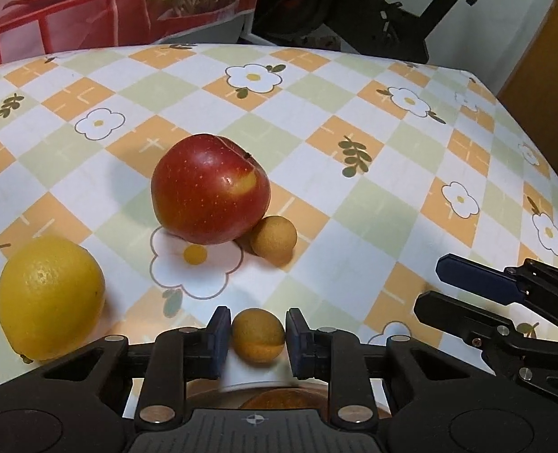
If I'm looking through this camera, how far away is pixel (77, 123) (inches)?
Around 9.3 in.
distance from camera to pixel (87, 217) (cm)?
Around 19.2 cm.
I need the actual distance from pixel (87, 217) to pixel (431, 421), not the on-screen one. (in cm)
Around 21.2 cm.
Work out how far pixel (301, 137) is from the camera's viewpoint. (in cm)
Around 27.1 cm.
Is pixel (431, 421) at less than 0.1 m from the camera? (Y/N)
Y.
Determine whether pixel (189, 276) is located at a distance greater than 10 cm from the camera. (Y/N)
Y.
